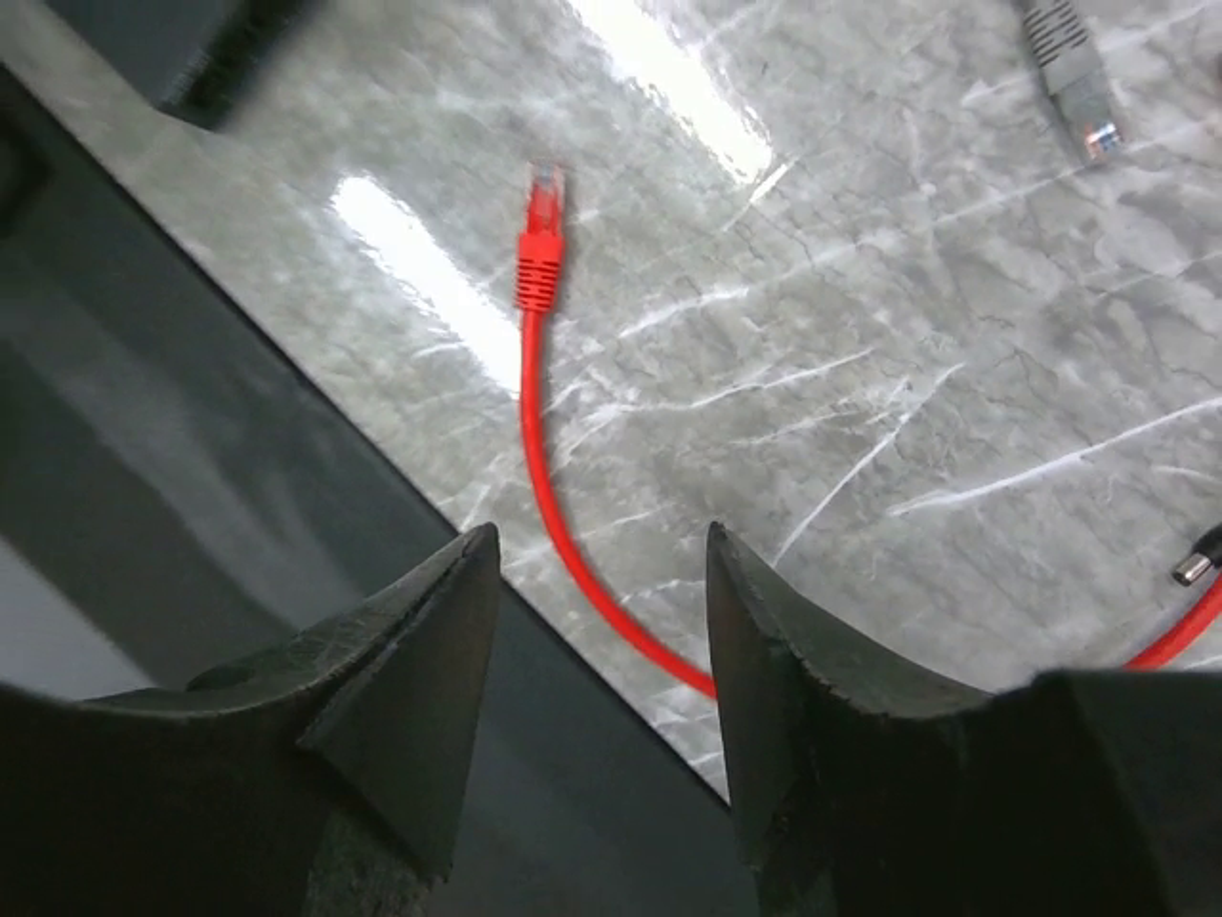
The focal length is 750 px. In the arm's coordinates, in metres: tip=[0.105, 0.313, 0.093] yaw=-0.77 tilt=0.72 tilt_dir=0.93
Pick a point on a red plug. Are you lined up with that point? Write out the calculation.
Red plug: pixel (541, 247)
Where the gripper would land if lowered straight down: (644, 469)
Gap right in the picture ≈ -0.029 m
Gap up in the picture ≈ 0.067 m
Picture right, in the arm's axes = (cos(yaw), sin(yaw)) = (cos(-0.77), sin(-0.77)) = (0.718, -0.696)
Picture up, in the arm's axes = (-sin(yaw), cos(yaw)) = (0.696, 0.718)
Move = gap right * picture right + gap up * picture up = -0.029 * (0.718, -0.696) + 0.067 * (0.696, 0.718) = (0.026, 0.068) m
Target = tip + move = (0.105, 0.313) + (0.026, 0.068) = (0.131, 0.381) m
Distance to move = sqrt(0.026^2 + 0.068^2) = 0.073 m
Lined up (within 0.02 m)? 0.073 >= 0.02, so no
